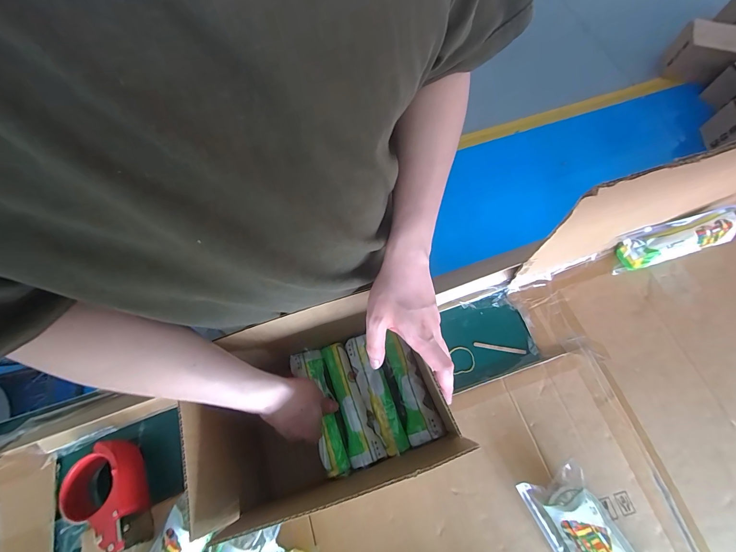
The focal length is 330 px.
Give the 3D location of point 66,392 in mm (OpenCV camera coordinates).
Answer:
(-1062, 412, 1148)

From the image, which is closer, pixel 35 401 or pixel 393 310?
pixel 393 310

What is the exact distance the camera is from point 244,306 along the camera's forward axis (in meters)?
0.303

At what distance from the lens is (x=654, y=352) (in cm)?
50.4

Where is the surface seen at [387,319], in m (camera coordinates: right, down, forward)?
(0.019, 0.044, 0.326)

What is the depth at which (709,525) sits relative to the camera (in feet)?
1.427

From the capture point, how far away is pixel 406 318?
1.059 feet

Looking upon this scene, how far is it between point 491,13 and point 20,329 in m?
0.446

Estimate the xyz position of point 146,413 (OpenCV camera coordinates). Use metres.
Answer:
(-0.343, 0.214, 0.504)

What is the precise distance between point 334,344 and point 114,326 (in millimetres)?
278

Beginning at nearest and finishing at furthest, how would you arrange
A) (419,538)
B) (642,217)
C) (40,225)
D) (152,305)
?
1. (40,225)
2. (152,305)
3. (419,538)
4. (642,217)

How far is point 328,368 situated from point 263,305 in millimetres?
195

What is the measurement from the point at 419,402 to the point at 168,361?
31.2 cm

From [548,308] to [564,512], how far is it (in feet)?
0.922

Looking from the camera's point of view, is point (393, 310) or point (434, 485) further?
point (434, 485)

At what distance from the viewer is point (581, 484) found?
1.387 ft

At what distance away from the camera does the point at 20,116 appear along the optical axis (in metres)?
0.114

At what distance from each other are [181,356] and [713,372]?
70.9cm

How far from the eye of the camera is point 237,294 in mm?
273

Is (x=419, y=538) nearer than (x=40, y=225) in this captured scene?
No

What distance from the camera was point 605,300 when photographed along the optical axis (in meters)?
0.537

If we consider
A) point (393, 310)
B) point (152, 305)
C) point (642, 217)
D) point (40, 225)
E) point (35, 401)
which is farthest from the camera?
point (35, 401)

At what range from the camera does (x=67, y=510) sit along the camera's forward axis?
1.382 feet
